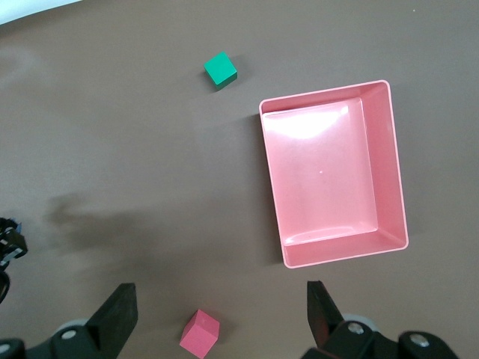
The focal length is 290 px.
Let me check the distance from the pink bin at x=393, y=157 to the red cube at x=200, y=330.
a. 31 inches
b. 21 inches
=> b
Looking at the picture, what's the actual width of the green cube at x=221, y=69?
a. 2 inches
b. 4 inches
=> a
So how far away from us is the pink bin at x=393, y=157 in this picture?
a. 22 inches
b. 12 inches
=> a
